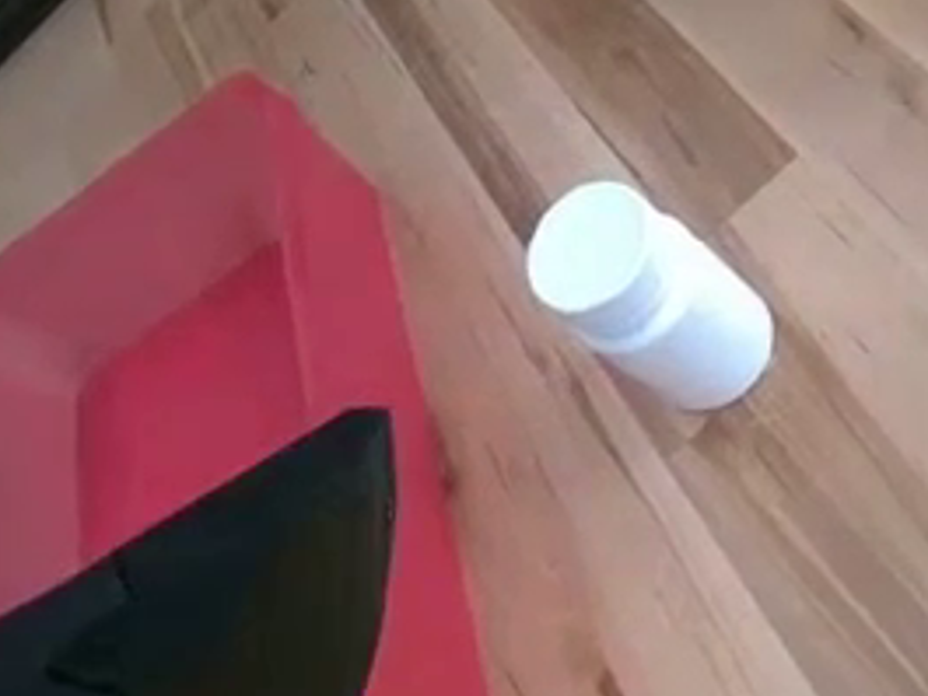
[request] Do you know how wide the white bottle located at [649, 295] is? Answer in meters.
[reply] approx. 0.037 m
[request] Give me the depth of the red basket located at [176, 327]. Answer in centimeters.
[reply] approx. 46.8 cm
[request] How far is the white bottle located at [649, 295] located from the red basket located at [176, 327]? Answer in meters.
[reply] approx. 0.270 m
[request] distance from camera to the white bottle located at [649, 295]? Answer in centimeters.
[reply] approx. 27.6 cm
